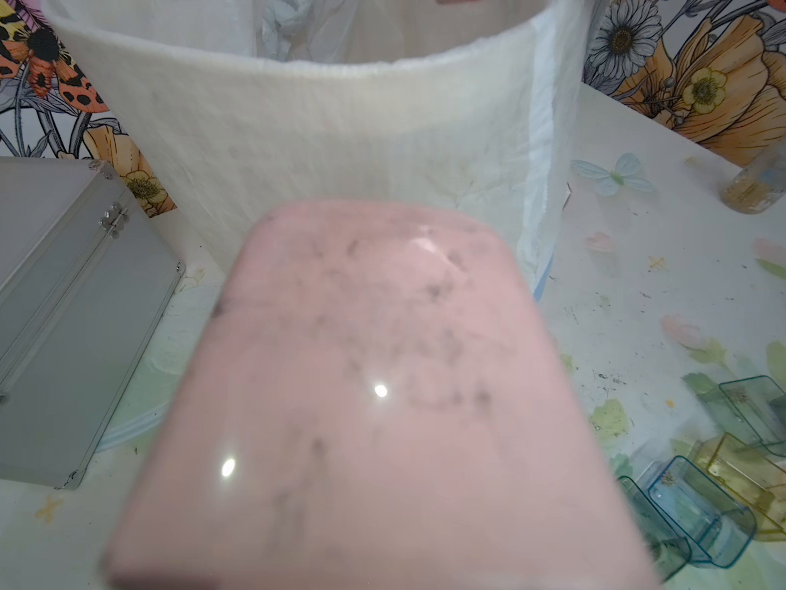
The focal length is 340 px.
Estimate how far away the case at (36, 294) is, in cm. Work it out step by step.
True span ≈ 27.6 cm
Opposite edges: (30, 481), (41, 158)
Span in pixels = sqrt((41 - 30)^2 + (481 - 158)^2) = 323 px
Depth = focal length * true span / span in pixels = 340 * 27.6 / 323 = 29.1 cm
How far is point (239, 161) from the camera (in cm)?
13.7
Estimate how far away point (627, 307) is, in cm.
39.0
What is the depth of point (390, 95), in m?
0.100
